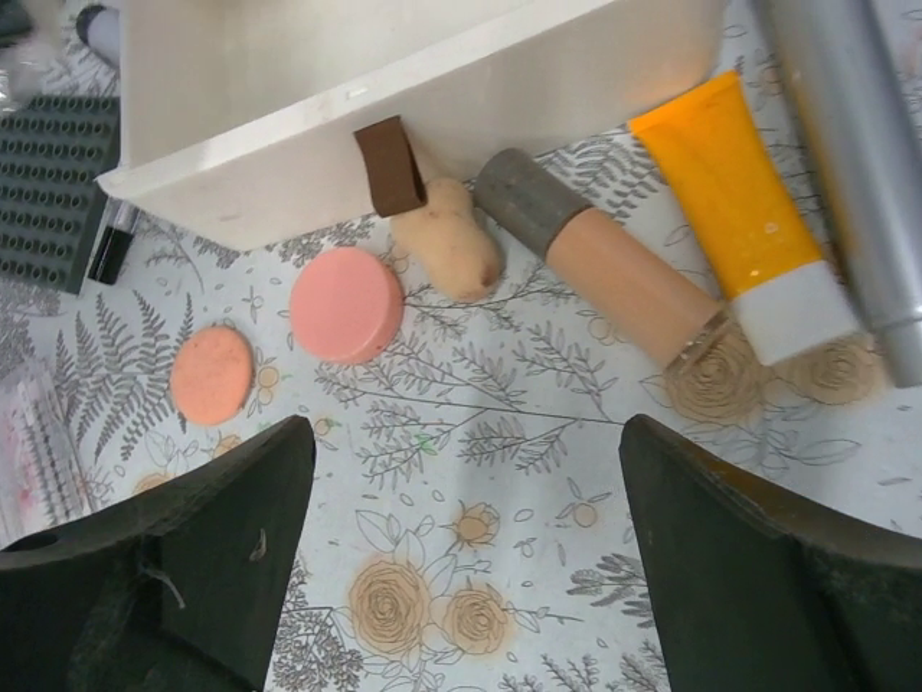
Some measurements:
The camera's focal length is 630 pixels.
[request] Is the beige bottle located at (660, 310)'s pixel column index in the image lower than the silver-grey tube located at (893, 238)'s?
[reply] yes
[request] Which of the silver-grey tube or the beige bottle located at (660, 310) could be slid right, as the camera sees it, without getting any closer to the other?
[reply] the silver-grey tube
